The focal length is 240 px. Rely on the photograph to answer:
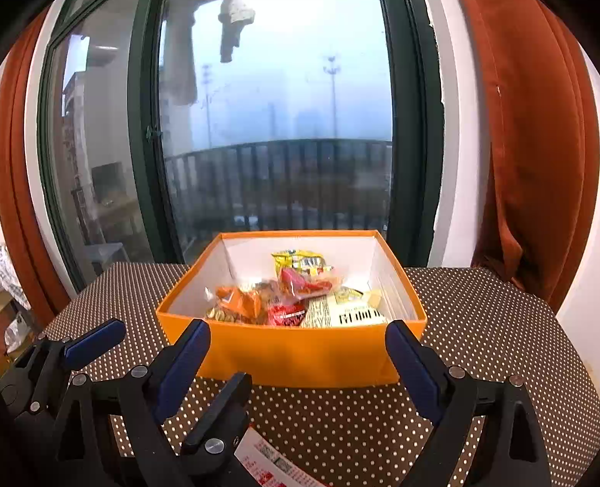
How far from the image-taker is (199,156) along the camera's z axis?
63.2cm

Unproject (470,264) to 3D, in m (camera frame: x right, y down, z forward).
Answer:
(0.471, 0.049, 0.525)

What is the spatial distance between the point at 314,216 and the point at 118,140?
778 millimetres

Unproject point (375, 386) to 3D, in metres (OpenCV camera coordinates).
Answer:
(0.097, 0.180, 0.249)

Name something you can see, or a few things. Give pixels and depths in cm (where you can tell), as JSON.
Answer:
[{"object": "orange box", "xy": [298, 358], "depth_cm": 22.4}, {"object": "table", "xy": [491, 340], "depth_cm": 27.3}, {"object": "red-and-white packet", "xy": [275, 467]}]

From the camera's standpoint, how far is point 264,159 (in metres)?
0.63

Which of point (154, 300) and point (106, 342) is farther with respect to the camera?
point (154, 300)

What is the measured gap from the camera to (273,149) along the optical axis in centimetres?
61.2

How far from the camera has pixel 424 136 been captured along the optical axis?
0.50m

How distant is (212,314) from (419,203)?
572 mm

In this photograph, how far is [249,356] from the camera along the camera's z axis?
8.99 inches

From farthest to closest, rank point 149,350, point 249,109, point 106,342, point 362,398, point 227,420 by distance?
point 249,109 > point 149,350 > point 362,398 > point 106,342 > point 227,420

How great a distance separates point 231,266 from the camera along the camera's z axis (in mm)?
455

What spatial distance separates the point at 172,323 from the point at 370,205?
1.929 ft

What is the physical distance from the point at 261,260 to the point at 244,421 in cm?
37.6

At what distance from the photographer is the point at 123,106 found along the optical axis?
551 mm

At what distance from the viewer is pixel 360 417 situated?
211 mm

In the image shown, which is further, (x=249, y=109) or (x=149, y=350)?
(x=249, y=109)
